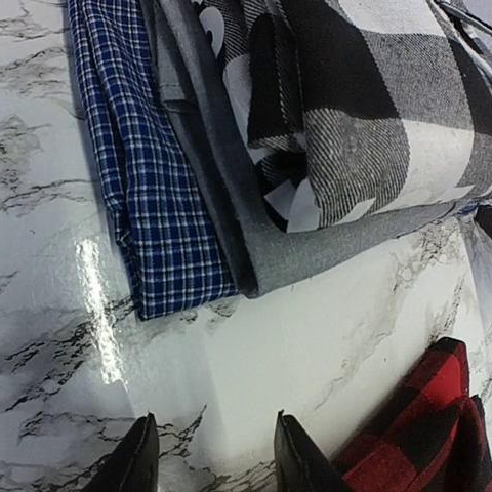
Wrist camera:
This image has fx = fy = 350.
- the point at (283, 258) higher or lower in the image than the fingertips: Higher.
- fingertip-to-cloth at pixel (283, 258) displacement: Right: 2.1 centimeters, then up: 4.0 centimeters, then forward: 3.7 centimeters.
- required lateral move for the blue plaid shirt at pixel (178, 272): Left.
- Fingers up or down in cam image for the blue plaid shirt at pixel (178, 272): Up.
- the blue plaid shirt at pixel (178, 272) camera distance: 11.8 centimeters.
